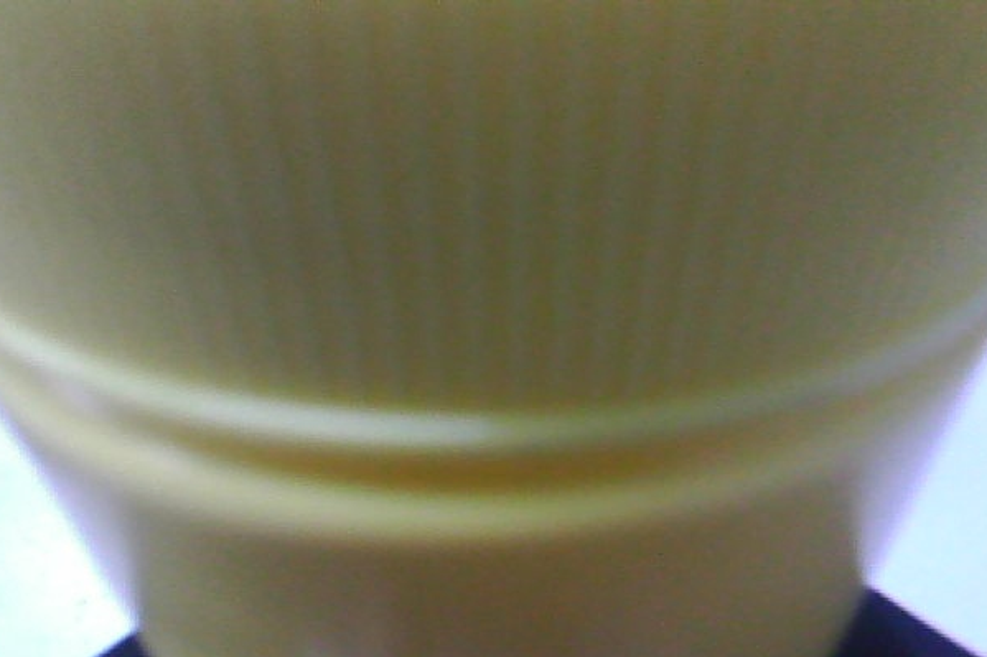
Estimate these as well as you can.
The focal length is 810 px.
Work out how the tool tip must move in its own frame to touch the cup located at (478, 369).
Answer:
0.006 m to the left, 0.033 m up and 0.005 m forward from the fingertips.
